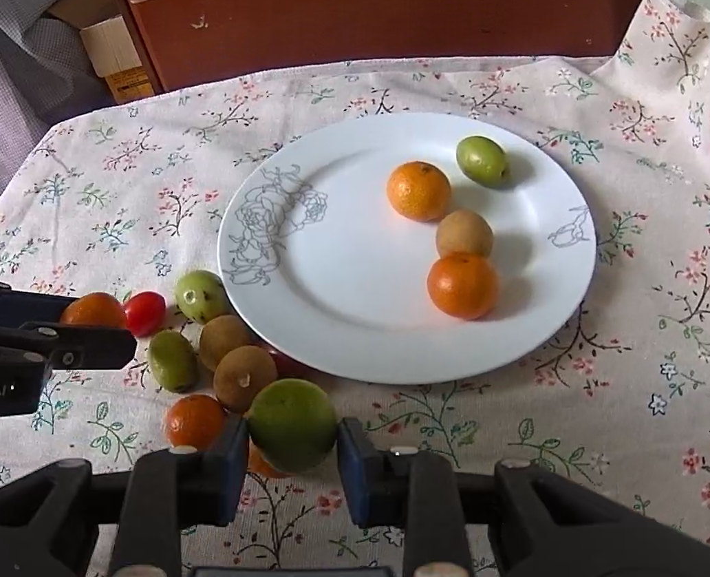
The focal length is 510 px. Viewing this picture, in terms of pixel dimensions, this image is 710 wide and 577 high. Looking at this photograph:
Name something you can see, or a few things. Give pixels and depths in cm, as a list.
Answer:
- small orange (195, 422): 20.0 cm

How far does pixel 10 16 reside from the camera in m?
0.435

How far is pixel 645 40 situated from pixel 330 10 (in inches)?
9.64

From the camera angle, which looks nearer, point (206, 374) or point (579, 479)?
point (579, 479)

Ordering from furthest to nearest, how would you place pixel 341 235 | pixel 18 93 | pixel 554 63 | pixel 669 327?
pixel 18 93, pixel 554 63, pixel 341 235, pixel 669 327

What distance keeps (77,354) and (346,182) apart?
0.638 feet

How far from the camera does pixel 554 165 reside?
29.0 cm

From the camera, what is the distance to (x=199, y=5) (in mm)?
363

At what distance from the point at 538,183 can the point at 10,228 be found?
39.6 cm

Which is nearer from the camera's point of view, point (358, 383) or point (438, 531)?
point (438, 531)

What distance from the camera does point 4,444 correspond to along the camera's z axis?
8.93 inches

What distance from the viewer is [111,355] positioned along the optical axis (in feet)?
0.628

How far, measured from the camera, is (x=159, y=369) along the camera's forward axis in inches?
9.10

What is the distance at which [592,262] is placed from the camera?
23.9 centimetres

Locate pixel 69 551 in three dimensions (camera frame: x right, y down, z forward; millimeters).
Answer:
(-43, 40, 62)

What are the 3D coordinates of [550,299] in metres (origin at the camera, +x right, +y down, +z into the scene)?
(0.093, 0.004, 0.232)

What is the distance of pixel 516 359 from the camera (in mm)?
226

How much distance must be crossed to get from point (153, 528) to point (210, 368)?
0.575ft
